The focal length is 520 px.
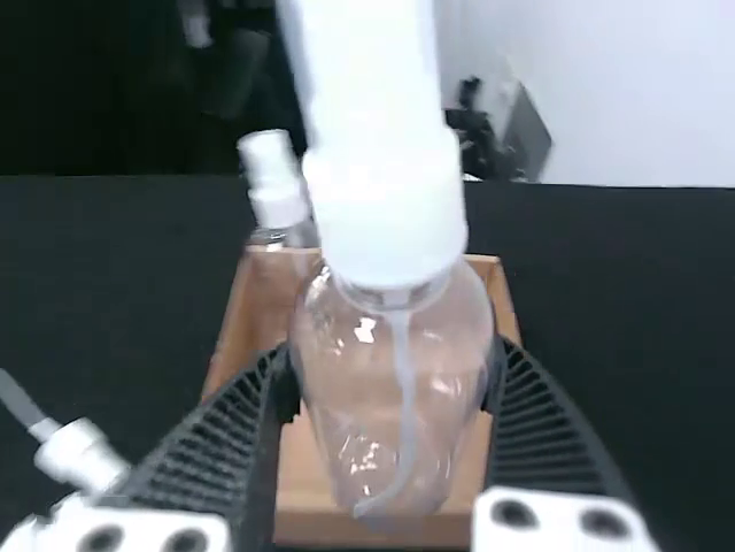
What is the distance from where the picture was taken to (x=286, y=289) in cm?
29.5

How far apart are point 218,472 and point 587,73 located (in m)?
0.945

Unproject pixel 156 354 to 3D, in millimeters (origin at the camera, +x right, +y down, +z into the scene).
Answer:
(-126, 53, 322)

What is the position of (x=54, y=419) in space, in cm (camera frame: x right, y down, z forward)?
(-17.1, 8.4, 29.2)

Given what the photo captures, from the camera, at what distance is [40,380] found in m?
0.308

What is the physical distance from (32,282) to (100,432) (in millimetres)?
134

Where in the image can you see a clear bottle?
(391, 424)

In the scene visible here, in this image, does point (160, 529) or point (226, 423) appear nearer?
point (160, 529)

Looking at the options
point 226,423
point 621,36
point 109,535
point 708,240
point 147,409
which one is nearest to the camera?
point 109,535

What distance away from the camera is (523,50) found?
1110 mm

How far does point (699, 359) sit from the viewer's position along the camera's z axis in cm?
32.6

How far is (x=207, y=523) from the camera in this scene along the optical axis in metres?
0.076

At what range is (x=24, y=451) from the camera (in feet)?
0.917

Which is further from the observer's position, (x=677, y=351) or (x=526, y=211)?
(x=526, y=211)

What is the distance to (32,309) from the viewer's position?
342 mm

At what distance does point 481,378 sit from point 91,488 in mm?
228

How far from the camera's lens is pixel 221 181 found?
43.8 cm

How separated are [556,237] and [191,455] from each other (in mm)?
359

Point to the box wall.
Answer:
[236, 335]
